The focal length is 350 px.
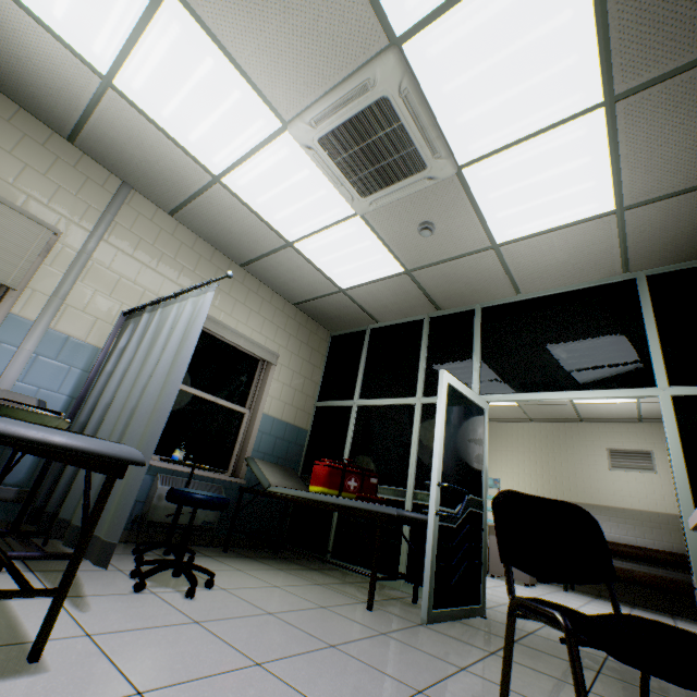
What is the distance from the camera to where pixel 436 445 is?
300cm

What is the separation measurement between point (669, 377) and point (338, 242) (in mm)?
3342

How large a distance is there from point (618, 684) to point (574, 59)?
373 cm

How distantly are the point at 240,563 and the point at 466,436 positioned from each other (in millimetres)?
2494

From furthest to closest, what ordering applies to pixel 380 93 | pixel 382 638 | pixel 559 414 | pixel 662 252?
pixel 559 414, pixel 662 252, pixel 380 93, pixel 382 638

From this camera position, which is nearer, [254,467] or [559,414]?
[254,467]

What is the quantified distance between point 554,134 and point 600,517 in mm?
7514

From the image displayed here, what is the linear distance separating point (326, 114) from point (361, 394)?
3436mm

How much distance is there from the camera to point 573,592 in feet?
20.4

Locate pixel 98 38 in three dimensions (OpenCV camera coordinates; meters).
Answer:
(-1.75, -2.17, 2.44)

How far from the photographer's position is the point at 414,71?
2.28 metres

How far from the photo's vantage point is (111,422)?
2354 mm

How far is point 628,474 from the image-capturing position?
6965 mm

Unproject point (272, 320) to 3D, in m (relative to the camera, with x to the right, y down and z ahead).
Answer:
(-1.09, -0.40, 5.02)

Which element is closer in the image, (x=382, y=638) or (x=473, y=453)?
(x=382, y=638)

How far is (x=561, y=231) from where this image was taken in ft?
10.6

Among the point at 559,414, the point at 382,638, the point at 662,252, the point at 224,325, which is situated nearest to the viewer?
the point at 382,638

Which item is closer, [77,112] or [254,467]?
[77,112]

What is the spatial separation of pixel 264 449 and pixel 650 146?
15.7 ft

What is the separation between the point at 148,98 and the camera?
2.77 m

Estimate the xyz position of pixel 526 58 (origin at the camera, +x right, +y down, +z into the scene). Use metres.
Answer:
(1.08, -1.76, 2.11)

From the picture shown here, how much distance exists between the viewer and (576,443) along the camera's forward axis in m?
7.71

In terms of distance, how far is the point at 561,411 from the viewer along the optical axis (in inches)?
292
